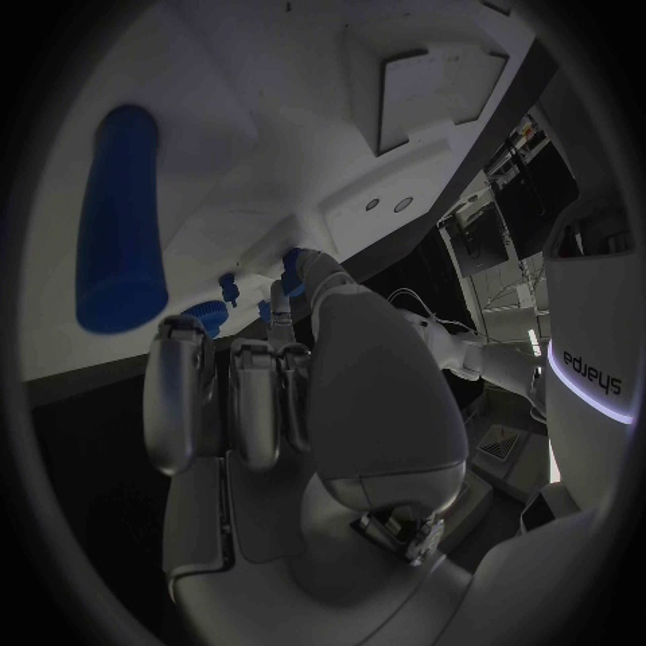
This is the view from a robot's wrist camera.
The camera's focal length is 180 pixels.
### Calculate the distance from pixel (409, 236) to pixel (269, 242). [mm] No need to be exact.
approx. 345 mm

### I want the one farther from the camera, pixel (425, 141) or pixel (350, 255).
pixel (350, 255)

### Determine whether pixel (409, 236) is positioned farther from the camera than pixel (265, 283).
yes

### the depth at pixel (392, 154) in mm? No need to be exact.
approx. 96 mm

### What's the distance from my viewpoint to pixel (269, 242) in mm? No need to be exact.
approx. 119 mm

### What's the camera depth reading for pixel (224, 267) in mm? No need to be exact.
approx. 122 mm

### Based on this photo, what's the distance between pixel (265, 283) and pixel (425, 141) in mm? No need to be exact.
approx. 185 mm

